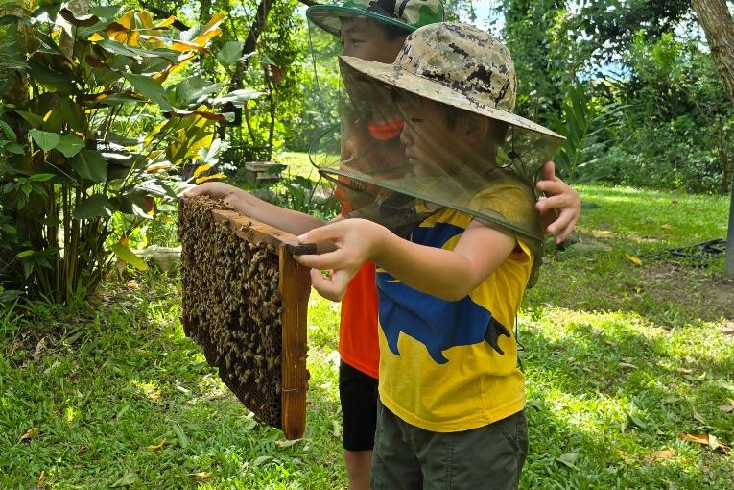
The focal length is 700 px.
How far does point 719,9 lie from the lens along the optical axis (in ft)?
15.9

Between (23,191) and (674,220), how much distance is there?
23.3 feet

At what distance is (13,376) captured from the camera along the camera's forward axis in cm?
348

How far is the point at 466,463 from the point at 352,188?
0.60 m

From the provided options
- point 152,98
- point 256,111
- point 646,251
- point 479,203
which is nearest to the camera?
point 479,203

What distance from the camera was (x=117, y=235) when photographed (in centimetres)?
446

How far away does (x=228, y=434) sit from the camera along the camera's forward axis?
3.08 meters

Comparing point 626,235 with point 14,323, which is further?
point 626,235

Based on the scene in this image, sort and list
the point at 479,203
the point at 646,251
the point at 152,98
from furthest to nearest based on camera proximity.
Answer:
the point at 646,251, the point at 152,98, the point at 479,203

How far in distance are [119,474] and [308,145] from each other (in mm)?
1747

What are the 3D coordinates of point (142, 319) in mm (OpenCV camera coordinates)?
(-1331, 441, 4141)

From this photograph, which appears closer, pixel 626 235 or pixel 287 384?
pixel 287 384

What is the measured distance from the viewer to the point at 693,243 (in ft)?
21.9

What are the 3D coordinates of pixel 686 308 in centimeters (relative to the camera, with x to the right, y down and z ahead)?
(219, 44, 479)

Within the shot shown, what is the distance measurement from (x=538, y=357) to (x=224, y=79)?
330 inches

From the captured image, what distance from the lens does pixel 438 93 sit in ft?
3.87

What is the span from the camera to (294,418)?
4.31 ft

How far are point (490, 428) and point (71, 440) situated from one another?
227cm

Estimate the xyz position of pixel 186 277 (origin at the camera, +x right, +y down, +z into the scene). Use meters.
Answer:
(-0.53, 0.09, 2.04)

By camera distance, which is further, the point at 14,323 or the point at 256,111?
the point at 256,111

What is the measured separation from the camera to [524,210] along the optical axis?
1.28m

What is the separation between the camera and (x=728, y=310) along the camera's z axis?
4.76 metres

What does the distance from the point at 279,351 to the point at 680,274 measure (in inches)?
202
